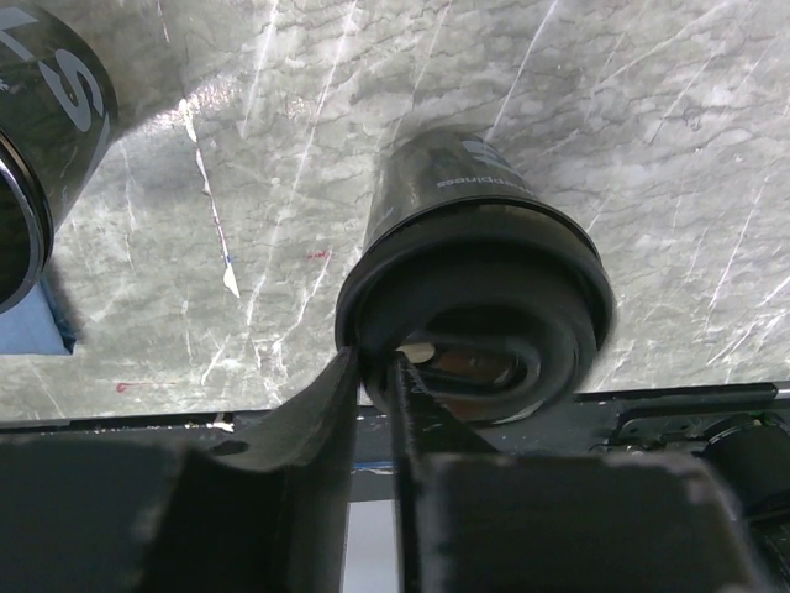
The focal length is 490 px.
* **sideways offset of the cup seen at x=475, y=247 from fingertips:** right by 2.8 centimeters
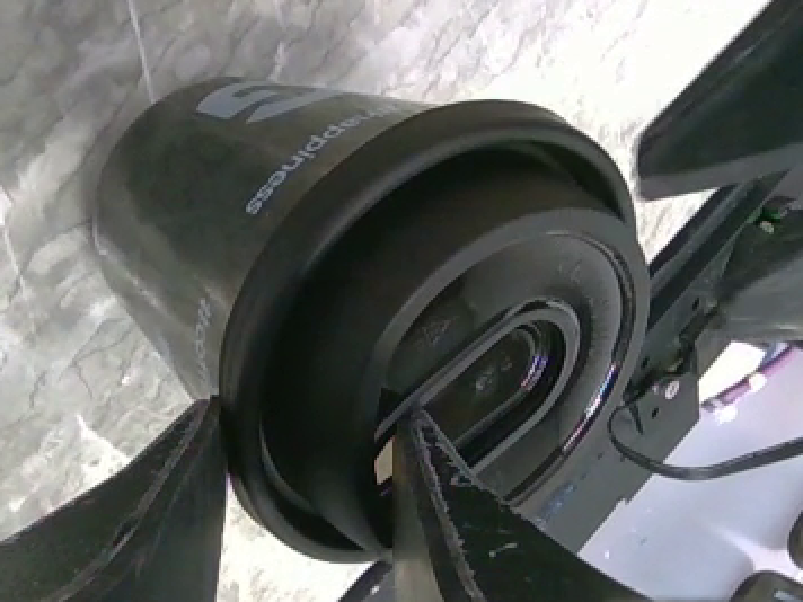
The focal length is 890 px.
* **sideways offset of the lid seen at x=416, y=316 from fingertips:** right by 1.7 centimeters
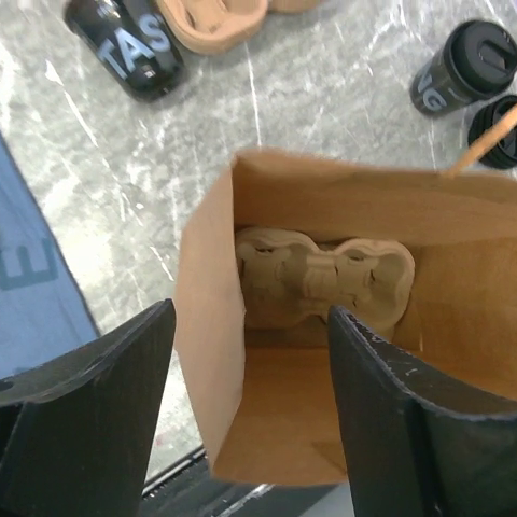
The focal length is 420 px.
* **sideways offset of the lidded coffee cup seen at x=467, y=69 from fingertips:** right by 21.1 centimeters
